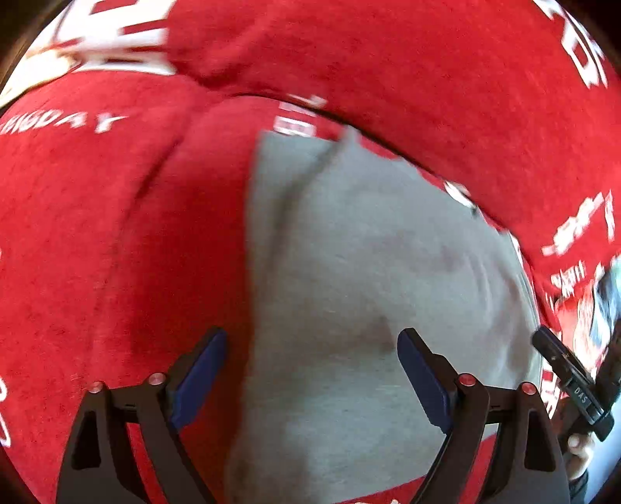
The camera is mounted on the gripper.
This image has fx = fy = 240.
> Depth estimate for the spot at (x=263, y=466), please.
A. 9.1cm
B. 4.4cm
A. 9.1cm
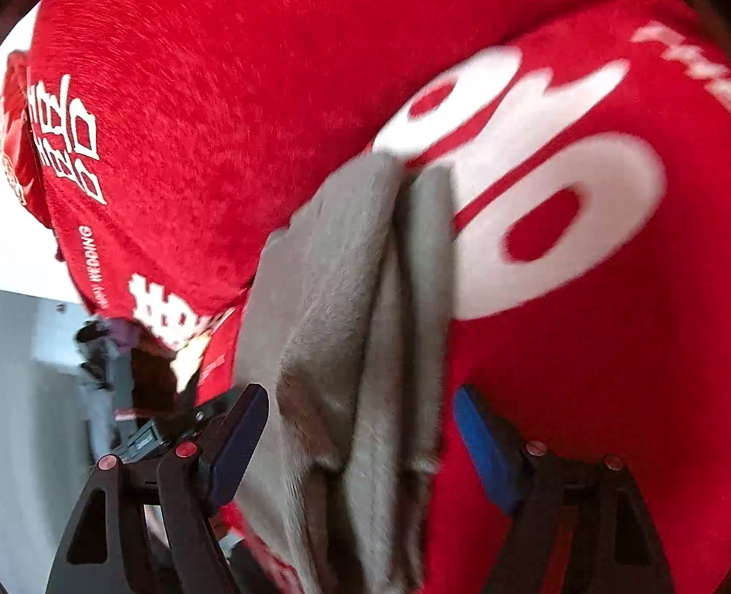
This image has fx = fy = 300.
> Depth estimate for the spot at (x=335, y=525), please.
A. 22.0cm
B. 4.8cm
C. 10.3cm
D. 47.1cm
C. 10.3cm
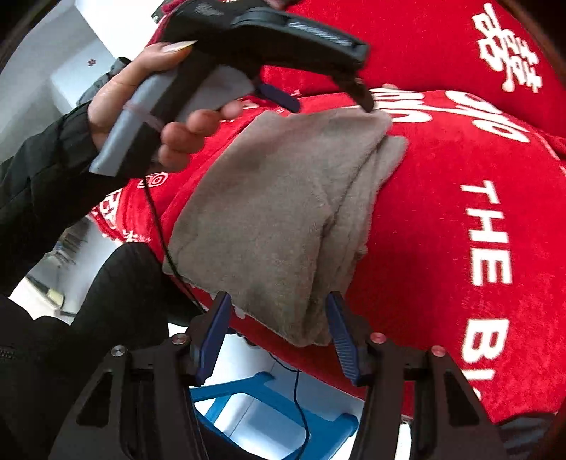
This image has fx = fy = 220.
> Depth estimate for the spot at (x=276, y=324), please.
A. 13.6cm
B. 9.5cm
A. 13.6cm
